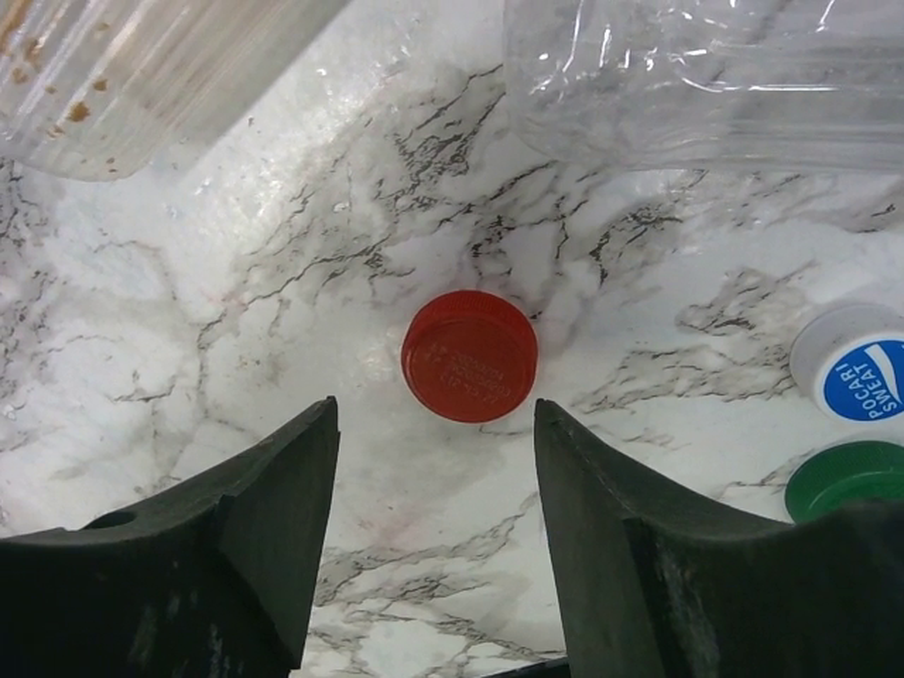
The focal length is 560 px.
If I want to set a napkin beside the bottle at 619,84 on the side away from the red cap at 469,349, which side of the bottle at 619,84 is that in the image, right or left?
=> right
Shifting my gaze from the bottle at 619,84 to the red cap at 469,349 in this shot, do my eyes move left or right?
=> left
Reading the photo as a north-up map, which of the red cap at 469,349 or the green cap at 855,472 would you reach first when walking in from its southern edge?
=> the green cap
Sweeping sideways from the photo's centre, which direction gets you to the edge without ever passing the green cap at 855,472, left or right?
=> left
If you covered the right half of this photo with your hand, would most of the green cap at 855,472 still be visible?
=> no
With pixel rows counted downward from the top edge, which has the smaller row number, the bottle at 619,84 or the red cap at 469,349?
=> the bottle
